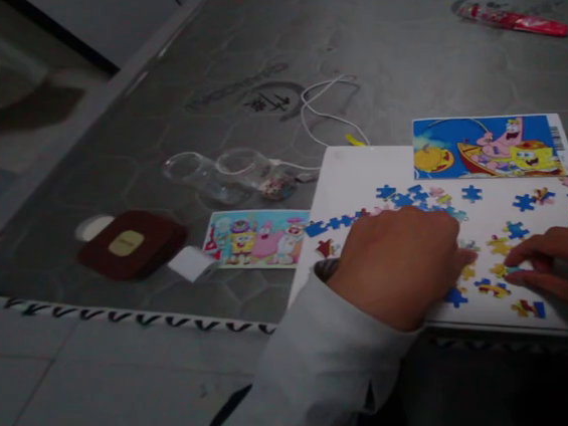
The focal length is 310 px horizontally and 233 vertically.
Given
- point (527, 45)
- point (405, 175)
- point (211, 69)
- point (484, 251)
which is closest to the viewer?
point (484, 251)

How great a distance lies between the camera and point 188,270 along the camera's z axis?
0.490 metres

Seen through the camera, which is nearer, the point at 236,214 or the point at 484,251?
the point at 484,251

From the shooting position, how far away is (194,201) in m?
0.563

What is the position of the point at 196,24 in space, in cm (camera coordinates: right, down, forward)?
(-23.0, -63.4, 81.2)

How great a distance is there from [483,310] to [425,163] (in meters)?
0.183

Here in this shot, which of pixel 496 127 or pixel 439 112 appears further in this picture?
pixel 439 112

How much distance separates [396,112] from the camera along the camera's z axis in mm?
488

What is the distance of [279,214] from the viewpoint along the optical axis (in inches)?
18.53

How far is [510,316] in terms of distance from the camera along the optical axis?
23.1cm

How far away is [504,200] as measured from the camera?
255 millimetres

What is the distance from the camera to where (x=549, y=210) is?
0.772 feet

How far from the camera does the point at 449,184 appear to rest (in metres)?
0.280

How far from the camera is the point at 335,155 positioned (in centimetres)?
34.4

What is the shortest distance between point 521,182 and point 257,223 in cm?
35.1

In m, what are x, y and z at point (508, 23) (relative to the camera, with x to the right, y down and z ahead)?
(0.434, -0.505, 0.456)

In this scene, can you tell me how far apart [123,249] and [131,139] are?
298 millimetres

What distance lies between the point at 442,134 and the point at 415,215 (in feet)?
0.540

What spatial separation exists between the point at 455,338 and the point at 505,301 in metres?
0.145

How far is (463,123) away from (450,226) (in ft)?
0.599

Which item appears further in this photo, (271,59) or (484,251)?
(271,59)

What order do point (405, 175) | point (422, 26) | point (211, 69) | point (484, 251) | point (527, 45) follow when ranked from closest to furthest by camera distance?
point (484, 251) → point (405, 175) → point (527, 45) → point (422, 26) → point (211, 69)

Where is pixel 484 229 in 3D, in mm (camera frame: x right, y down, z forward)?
(178, 26, 257)
